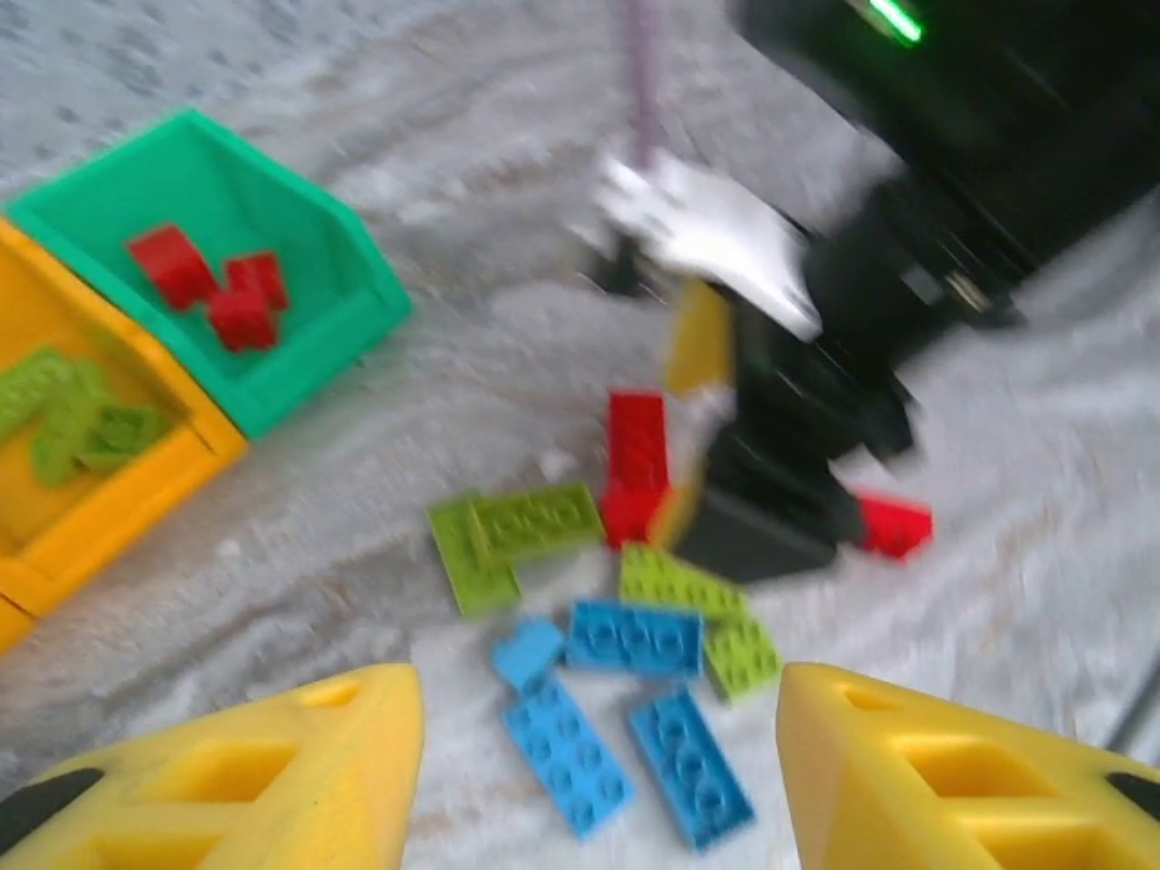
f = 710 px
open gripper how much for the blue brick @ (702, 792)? about 3.1 cm
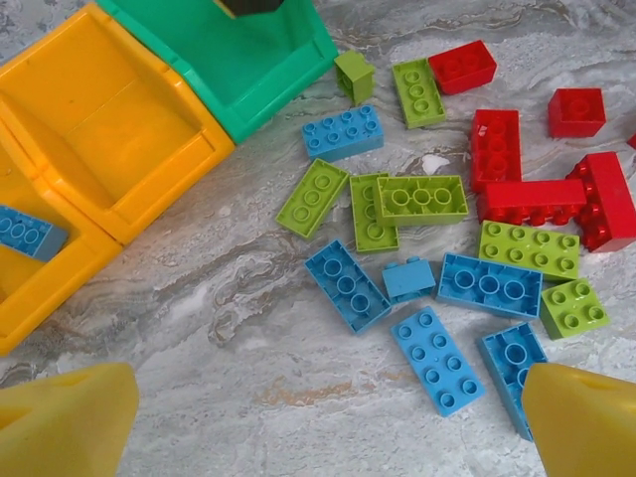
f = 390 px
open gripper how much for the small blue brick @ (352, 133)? about 3.6 cm
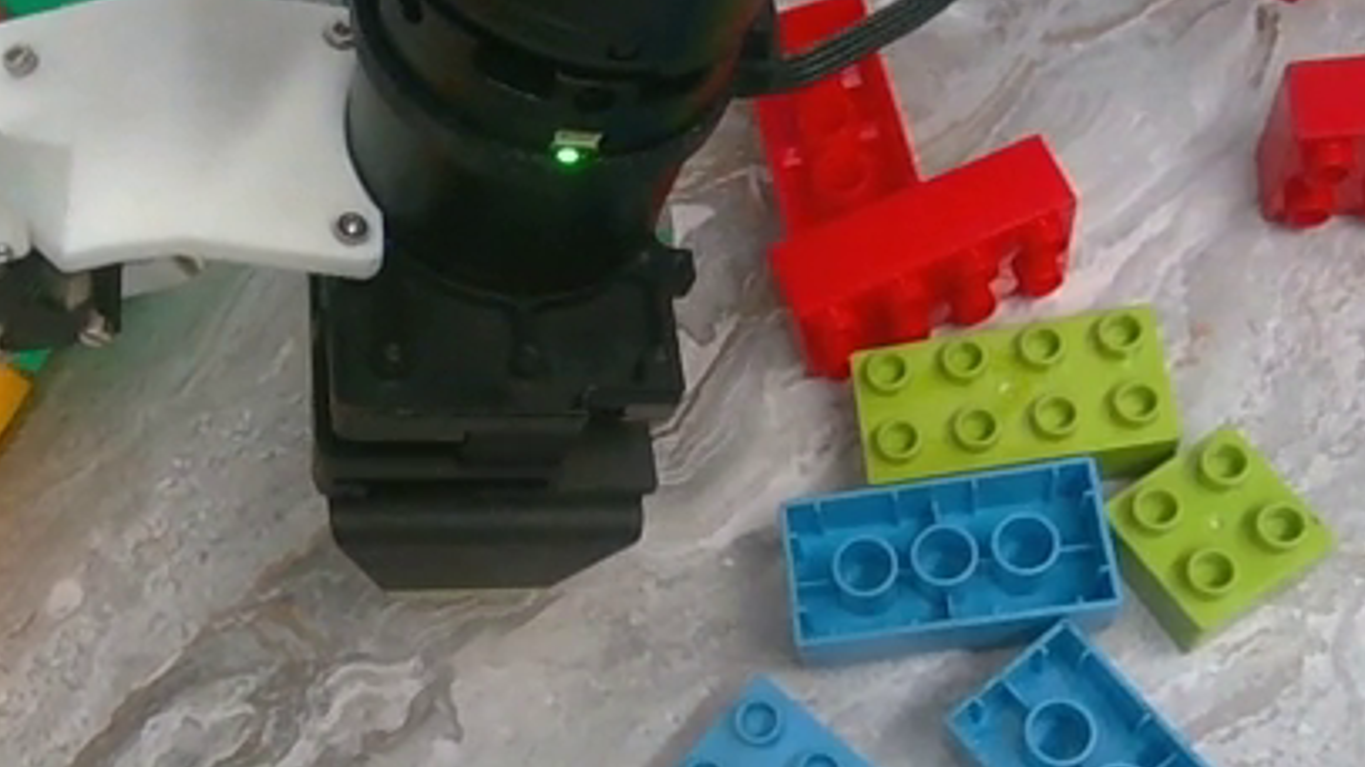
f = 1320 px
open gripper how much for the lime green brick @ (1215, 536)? about 3.5 cm
